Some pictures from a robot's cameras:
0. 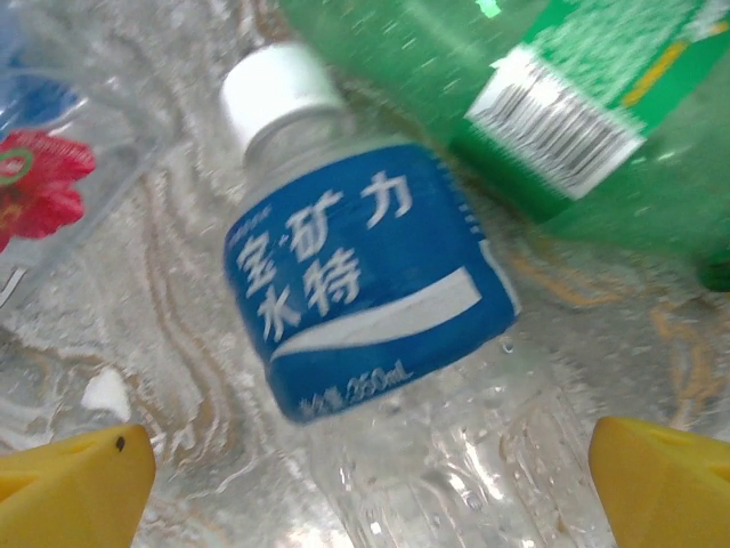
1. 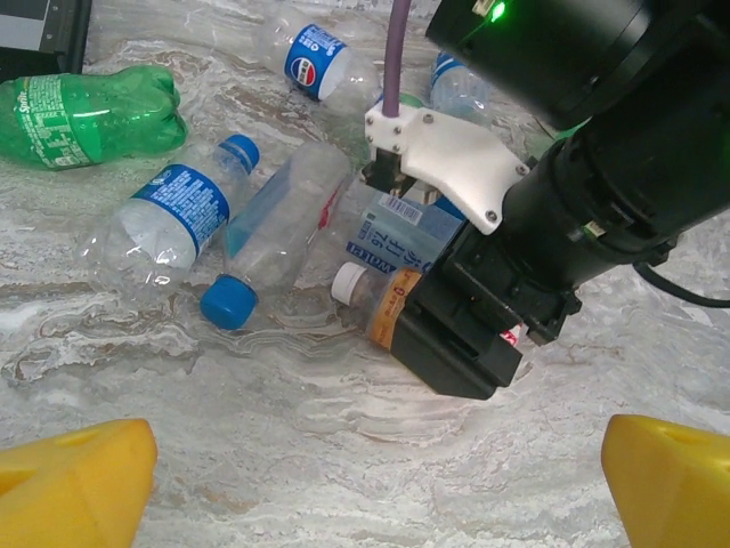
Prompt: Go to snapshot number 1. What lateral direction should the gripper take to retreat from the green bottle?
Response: Right.

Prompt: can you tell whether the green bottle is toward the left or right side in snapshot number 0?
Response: Right.

